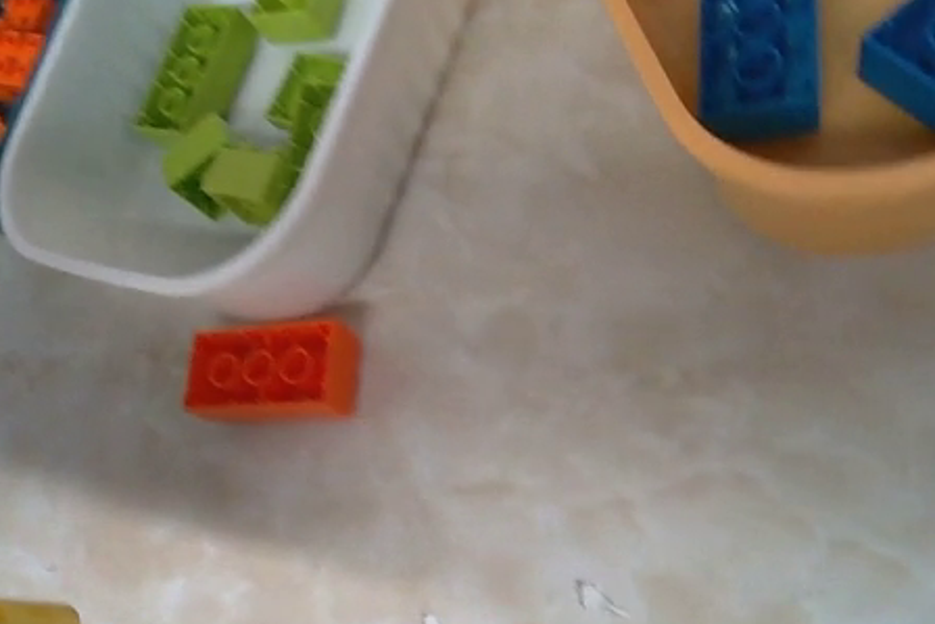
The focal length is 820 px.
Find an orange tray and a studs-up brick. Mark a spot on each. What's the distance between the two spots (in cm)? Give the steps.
Orange tray: pixel (873, 184), depth ≈ 18.1 cm
Studs-up brick: pixel (293, 368), depth ≈ 29.9 cm
Gap across the image ≈ 14.1 cm
Depth gap = 29.9 − 18.1 = 11.8 cm
Total distance = √(gap across the image² + depth gap²) = √(14.1² + 11.8²) = 18.4 cm
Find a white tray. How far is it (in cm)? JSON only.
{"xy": [88, 209], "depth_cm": 36.8}
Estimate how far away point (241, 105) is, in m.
0.371
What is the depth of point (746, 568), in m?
0.227
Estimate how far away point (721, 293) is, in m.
0.251
